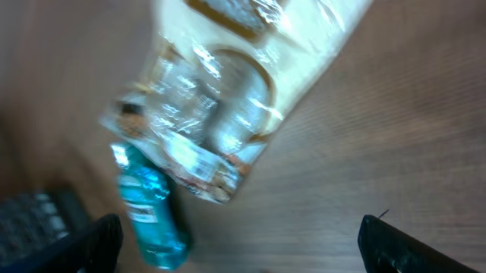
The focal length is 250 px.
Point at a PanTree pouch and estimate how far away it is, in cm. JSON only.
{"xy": [244, 53], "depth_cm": 18.9}
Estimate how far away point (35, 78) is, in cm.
45.2
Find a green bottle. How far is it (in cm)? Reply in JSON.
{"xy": [144, 190], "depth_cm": 28.6}
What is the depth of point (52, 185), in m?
0.588
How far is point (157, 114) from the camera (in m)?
0.240
